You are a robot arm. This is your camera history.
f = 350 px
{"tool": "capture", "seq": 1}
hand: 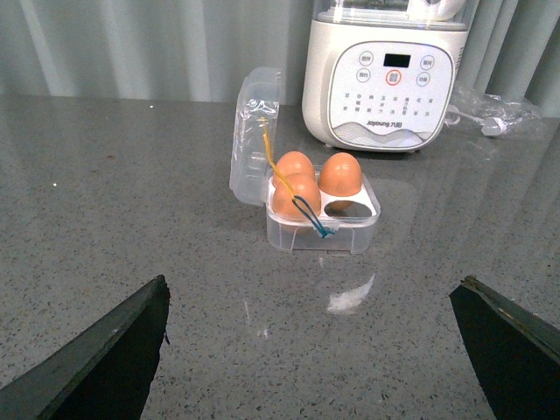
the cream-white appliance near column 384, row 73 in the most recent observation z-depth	424 mm
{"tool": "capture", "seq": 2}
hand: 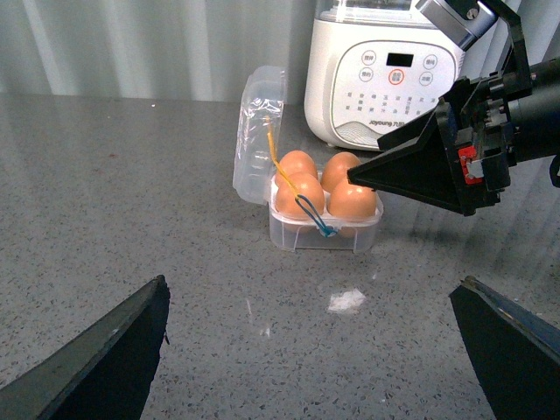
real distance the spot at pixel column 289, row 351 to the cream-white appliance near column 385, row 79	349 mm
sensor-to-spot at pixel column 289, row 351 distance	223 mm
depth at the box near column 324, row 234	299 mm
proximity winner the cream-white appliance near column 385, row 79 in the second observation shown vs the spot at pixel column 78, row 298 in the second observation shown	The spot at pixel column 78, row 298 in the second observation shown
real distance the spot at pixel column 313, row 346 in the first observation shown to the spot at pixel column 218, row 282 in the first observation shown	90 mm
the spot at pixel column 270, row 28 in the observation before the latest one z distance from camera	654 mm
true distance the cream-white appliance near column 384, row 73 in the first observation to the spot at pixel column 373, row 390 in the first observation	360 mm
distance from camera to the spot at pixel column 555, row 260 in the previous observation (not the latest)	319 mm
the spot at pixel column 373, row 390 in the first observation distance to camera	205 mm
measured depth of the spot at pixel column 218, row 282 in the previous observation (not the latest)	274 mm
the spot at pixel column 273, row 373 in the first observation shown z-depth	211 mm
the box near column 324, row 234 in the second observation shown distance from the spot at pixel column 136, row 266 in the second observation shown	158 mm
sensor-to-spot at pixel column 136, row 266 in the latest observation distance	283 mm
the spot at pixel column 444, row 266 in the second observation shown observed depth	302 mm
